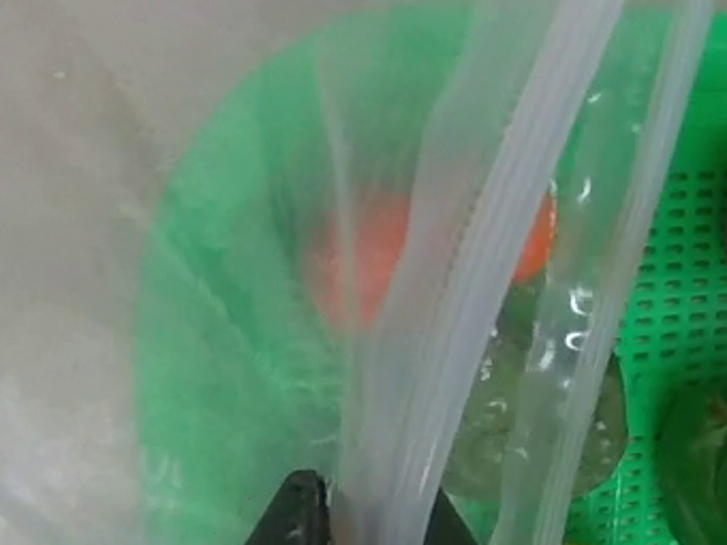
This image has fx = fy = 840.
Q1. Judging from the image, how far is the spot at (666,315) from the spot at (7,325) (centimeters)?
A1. 22.7

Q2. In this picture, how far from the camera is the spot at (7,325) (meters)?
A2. 0.245

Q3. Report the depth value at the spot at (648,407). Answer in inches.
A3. 12.5

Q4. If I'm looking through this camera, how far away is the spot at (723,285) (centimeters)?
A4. 31.7

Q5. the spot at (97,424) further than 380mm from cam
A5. No.

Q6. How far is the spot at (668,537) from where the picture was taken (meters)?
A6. 0.336

